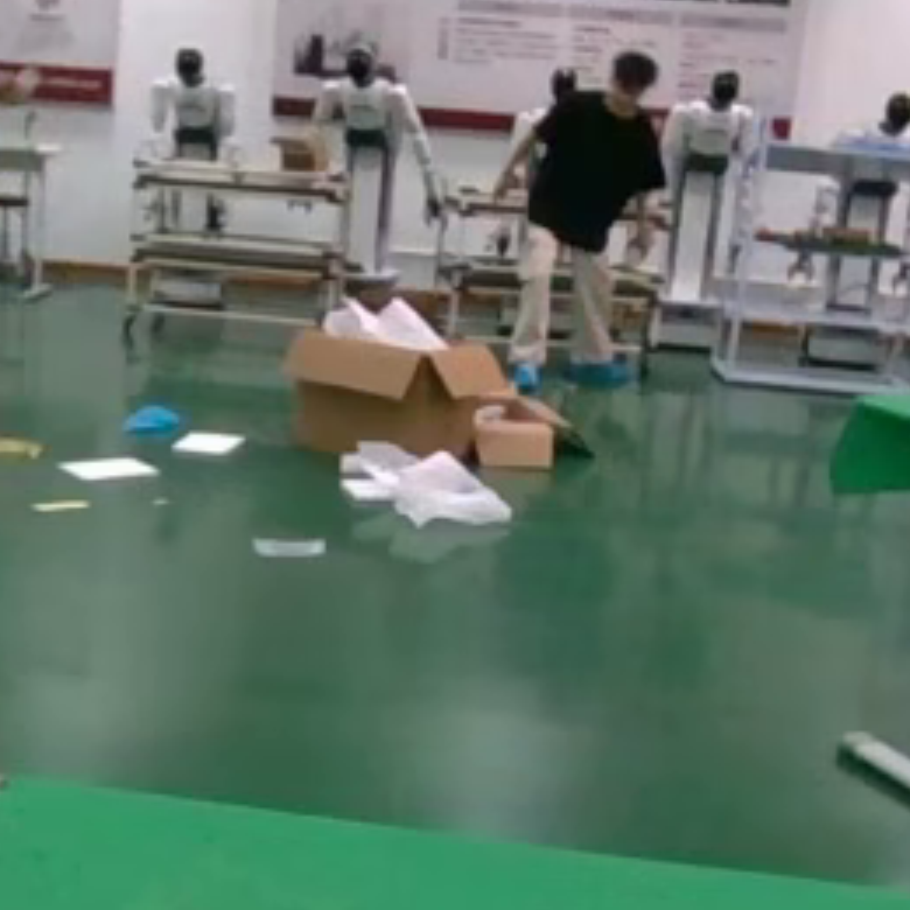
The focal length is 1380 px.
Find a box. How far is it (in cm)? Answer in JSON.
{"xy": [362, 390], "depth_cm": 427.8}
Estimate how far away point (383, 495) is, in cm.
399.7
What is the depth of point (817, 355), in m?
5.906
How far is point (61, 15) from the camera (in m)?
6.685
